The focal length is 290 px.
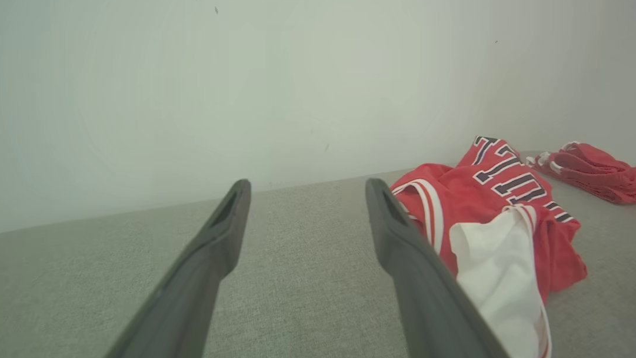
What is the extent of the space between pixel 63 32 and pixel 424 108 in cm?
65.7

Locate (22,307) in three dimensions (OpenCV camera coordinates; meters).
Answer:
(-0.251, 0.109, 0.217)

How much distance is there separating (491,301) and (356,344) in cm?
9.5

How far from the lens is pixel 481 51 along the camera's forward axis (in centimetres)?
62.7

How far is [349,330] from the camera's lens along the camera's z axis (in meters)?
0.213

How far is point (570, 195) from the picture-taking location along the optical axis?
0.414 meters

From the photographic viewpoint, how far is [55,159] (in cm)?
43.7

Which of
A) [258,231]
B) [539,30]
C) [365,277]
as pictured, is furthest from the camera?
[539,30]

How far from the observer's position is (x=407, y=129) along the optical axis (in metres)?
0.643

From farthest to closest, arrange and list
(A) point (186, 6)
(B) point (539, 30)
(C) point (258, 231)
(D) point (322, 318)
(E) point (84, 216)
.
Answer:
(B) point (539, 30)
(E) point (84, 216)
(A) point (186, 6)
(C) point (258, 231)
(D) point (322, 318)

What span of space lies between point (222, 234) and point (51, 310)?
25.1 cm

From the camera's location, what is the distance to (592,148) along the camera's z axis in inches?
18.71

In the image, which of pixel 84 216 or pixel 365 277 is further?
pixel 84 216

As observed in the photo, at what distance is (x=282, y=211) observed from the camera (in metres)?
0.360

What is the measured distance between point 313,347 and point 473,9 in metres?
0.685

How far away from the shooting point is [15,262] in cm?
26.7

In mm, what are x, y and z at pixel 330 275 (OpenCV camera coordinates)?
(11, 88, 259)

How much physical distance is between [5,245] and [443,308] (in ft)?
1.485

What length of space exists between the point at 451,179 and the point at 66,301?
365 millimetres

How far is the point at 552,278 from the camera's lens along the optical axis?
22.2cm

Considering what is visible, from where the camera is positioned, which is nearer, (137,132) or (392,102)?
(137,132)

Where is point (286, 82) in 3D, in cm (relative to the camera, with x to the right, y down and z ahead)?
(-5.7, -17.5, 51.6)

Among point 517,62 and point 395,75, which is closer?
point 395,75
